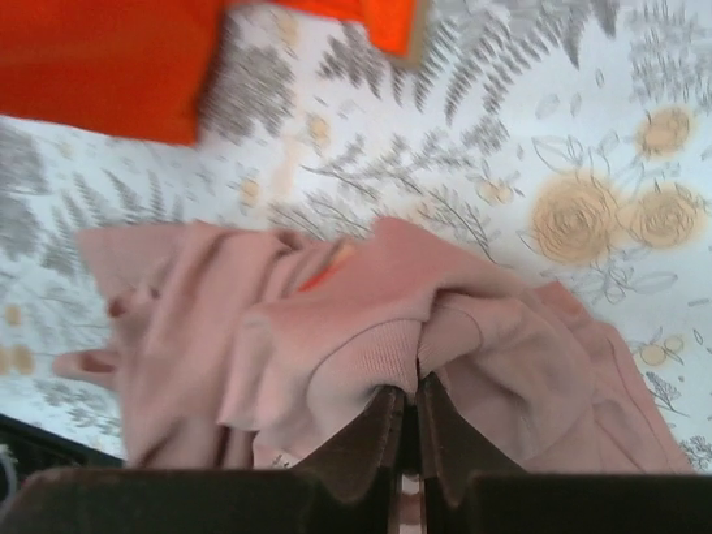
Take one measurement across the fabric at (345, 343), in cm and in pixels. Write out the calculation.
True size ≈ 29.7 cm
Edges: (111, 340), (626, 347)
Size in the image = √((626 − 111)² + (347 − 340)²) = 515 px
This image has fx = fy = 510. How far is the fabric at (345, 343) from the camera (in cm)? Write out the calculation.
Depth = focal length × true size / size in the image = 510 × 29.7 / 515 = 29.4 cm
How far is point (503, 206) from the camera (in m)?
0.266
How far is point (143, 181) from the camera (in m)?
0.348
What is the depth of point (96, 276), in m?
0.359
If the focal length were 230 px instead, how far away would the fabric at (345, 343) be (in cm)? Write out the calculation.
Depth = focal length × true size / size in the image = 230 × 29.7 / 515 = 13.3 cm
